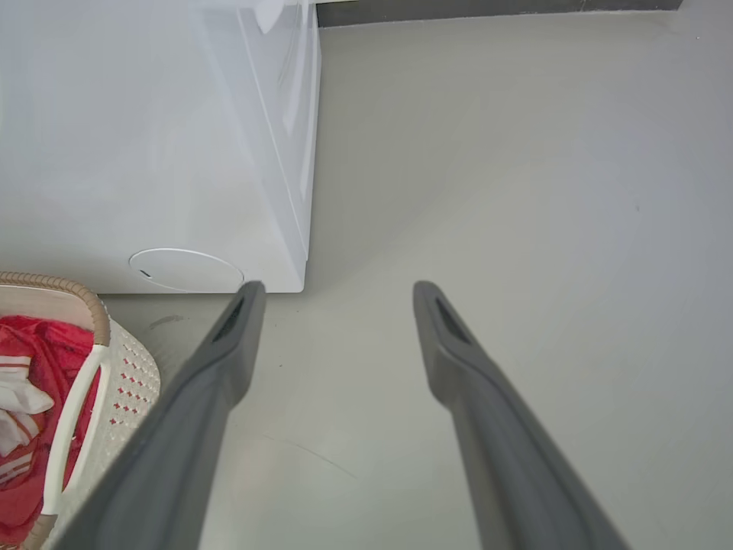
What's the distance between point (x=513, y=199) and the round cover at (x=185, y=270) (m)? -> 0.434m.
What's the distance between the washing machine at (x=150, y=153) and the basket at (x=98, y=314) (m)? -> 0.157m.
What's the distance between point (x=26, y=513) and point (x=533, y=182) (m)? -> 0.691m.
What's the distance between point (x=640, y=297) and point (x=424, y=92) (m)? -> 0.440m.
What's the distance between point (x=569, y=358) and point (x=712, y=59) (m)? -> 0.637m.
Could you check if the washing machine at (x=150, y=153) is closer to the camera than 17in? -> Yep.
